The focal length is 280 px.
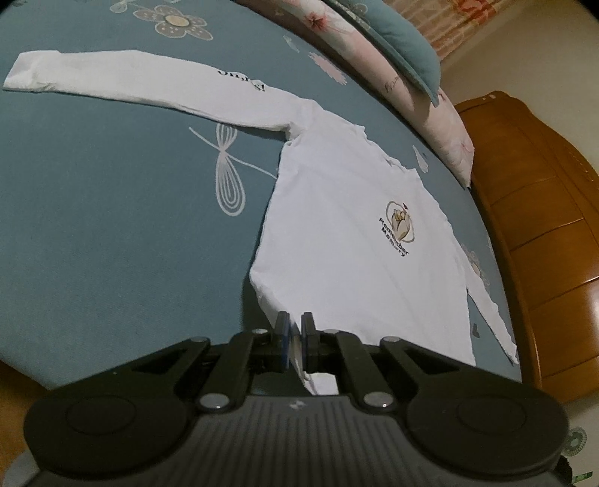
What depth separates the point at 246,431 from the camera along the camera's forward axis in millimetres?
53

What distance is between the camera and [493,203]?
3.322 feet

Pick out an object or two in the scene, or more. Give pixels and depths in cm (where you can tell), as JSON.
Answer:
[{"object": "teal pillow", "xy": [400, 41], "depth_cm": 68.4}, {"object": "small chest logo", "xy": [397, 226], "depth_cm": 44.5}, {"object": "white long-sleeved shirt", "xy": [337, 239], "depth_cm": 33.1}, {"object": "teal bed sheet", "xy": [112, 209], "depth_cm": 18.4}, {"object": "wooden headboard", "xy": [543, 209]}, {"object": "pink floral quilt", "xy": [423, 97], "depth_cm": 82.8}]

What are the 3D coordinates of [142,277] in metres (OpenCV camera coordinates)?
(-0.112, 0.017, 0.181)

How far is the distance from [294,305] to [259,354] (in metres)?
0.159

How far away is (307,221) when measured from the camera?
313 mm

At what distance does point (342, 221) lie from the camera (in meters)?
0.355

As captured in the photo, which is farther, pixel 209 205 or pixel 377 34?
pixel 377 34

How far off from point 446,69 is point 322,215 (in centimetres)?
263.3

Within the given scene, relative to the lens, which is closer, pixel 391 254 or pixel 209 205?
pixel 209 205

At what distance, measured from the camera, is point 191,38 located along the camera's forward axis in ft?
1.181

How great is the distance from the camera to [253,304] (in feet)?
0.752

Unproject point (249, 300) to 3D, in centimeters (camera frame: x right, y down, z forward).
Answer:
(-3.9, 3.8, 22.9)

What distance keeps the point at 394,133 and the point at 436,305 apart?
538 mm

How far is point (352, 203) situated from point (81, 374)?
0.376 metres

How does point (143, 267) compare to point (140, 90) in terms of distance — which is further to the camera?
point (140, 90)

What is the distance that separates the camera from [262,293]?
0.753ft

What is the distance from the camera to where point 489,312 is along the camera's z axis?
594mm
